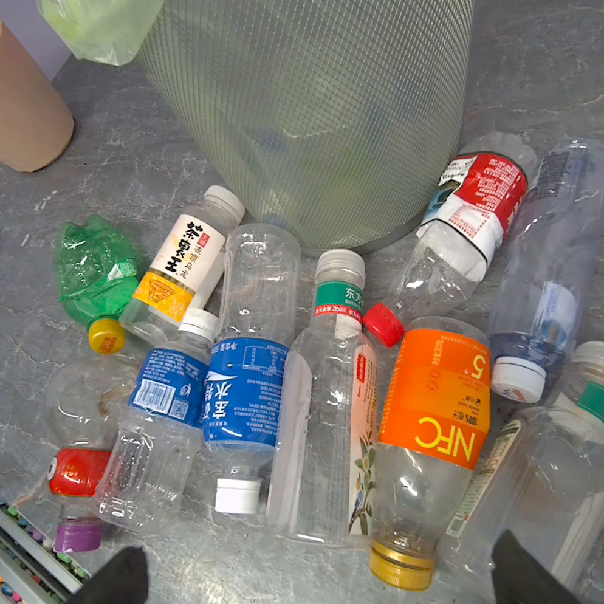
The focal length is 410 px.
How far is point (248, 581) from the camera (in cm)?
30.3
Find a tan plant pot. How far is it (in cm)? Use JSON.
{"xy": [3, 108], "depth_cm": 48.0}
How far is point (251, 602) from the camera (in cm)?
29.7
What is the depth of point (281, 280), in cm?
33.7
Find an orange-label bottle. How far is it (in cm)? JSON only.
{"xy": [437, 417], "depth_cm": 25.5}
